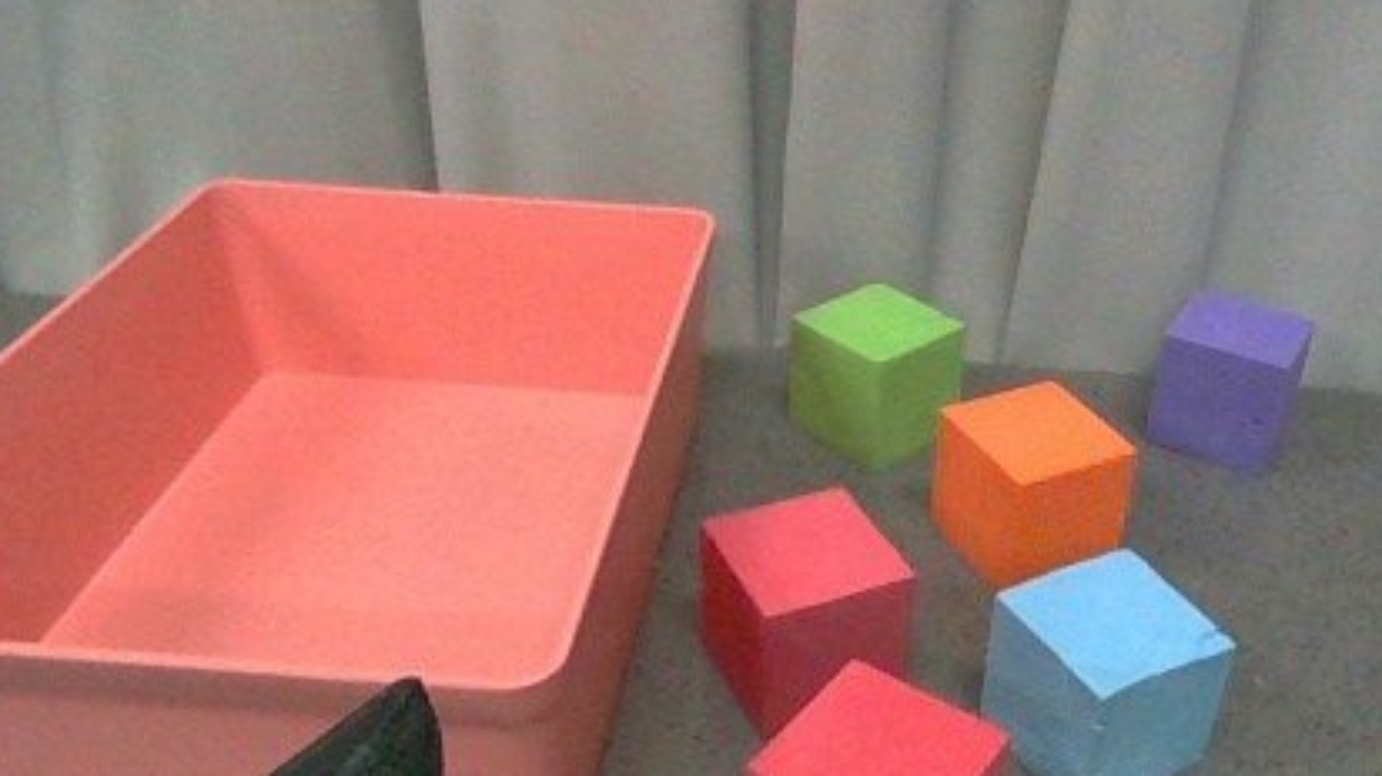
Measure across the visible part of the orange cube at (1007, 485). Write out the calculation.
Real span: about 9.3 cm
Edges: (932, 511), (1132, 444)
Span in the image = sqrt((1132 - 932)^2 + (511 - 444)^2) = 211 px
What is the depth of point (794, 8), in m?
0.62
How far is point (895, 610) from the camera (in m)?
0.48
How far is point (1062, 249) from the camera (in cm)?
69.1
